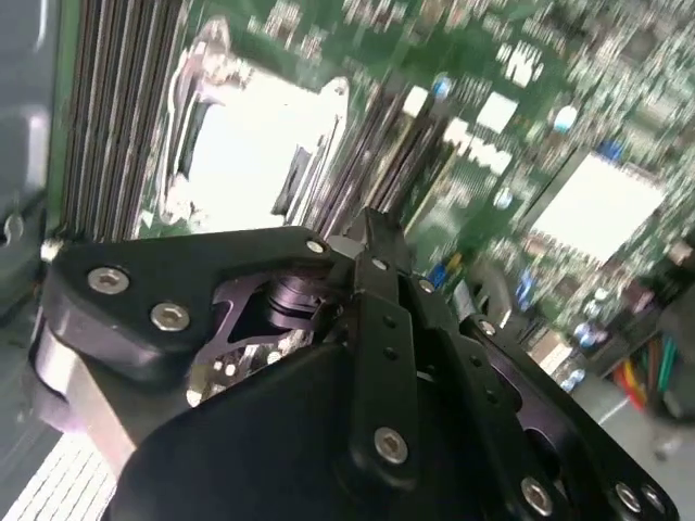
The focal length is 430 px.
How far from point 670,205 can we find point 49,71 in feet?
0.964

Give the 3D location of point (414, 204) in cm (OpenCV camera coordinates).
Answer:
(3.4, -2.7, 21.3)

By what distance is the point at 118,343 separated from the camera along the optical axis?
0.065 meters

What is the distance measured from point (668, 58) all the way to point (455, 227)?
0.360 ft

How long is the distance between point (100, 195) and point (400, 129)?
15.7cm

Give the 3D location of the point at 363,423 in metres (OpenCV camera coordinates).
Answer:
(0.003, 0.025, 0.064)

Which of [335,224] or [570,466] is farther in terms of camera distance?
[335,224]

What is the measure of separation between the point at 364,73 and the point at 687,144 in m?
0.147

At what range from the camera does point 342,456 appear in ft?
0.202

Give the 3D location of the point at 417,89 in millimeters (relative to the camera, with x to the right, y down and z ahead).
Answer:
(28, -66, 166)

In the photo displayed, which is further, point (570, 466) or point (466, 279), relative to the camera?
point (466, 279)

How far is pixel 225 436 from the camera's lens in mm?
61

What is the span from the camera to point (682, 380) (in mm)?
204

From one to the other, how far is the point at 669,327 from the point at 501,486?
0.618 feet

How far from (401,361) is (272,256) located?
39 mm

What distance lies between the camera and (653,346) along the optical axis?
0.714 ft

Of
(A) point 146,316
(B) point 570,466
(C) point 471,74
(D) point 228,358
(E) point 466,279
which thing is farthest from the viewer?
(D) point 228,358

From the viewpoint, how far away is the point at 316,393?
75 mm

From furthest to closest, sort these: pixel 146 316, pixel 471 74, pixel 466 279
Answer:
pixel 466 279
pixel 471 74
pixel 146 316

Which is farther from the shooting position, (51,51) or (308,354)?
(51,51)

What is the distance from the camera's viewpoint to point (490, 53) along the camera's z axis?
0.176m

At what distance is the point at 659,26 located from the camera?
167mm

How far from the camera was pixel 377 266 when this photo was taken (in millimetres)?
122
